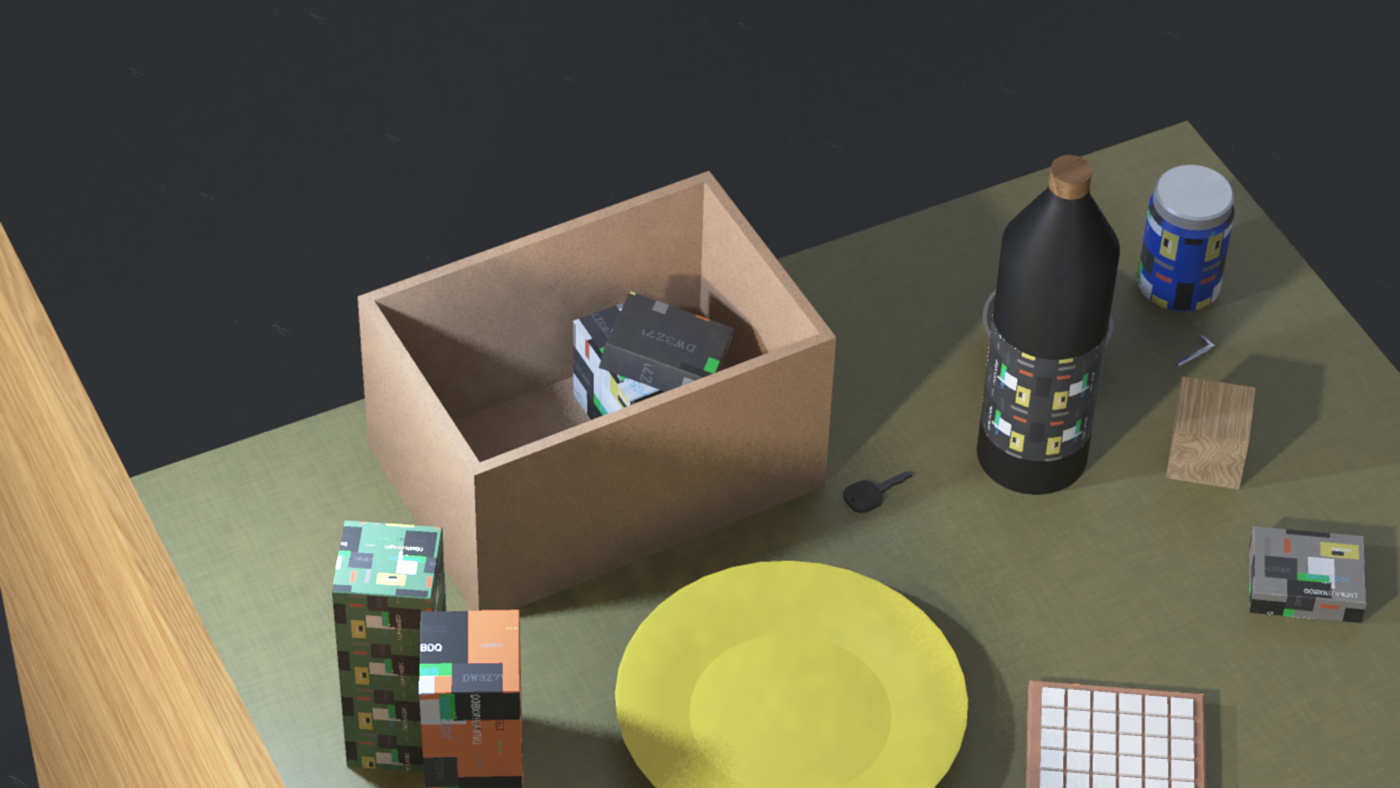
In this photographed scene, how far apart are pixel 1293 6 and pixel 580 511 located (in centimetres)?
182.8

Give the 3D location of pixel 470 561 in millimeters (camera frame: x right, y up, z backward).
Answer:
(-171, -125, -2632)

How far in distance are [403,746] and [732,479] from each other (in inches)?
13.36

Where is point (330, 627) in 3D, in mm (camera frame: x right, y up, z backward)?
(-278, -176, -2664)

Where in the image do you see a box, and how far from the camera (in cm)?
(384,637), 246.1 cm

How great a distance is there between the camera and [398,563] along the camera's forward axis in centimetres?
244.6

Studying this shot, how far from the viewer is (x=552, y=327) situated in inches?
109.60

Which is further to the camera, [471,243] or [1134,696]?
[471,243]

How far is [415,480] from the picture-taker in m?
2.694

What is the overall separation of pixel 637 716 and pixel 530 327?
0.351m

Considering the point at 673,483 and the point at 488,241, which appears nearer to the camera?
the point at 673,483

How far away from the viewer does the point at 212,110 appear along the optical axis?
4028 millimetres

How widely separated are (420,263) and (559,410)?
108.7 cm

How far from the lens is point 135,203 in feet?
12.874

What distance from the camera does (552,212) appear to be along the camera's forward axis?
3.930 meters

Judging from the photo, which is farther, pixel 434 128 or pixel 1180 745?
pixel 434 128

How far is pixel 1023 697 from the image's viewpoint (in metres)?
2.635

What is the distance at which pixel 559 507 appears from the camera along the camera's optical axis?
2620 millimetres
